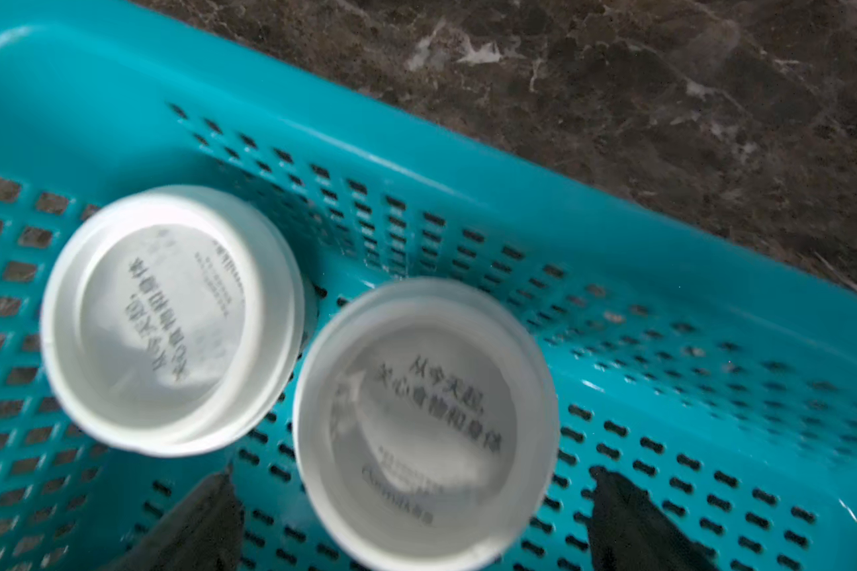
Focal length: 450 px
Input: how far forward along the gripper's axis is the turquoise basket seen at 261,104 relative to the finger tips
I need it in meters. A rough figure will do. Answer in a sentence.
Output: The fingertips would draw level with the turquoise basket seen at 261,104 after a forward move of 0.04 m.
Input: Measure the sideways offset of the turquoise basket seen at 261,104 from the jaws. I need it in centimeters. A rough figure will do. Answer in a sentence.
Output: Compared with the fingertips, the turquoise basket seen at 261,104 sits off to the side by 3 cm left.
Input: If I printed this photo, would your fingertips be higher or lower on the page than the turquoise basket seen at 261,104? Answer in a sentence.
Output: The fingertips are lower in the photo.
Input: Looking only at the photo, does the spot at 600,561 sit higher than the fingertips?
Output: No.
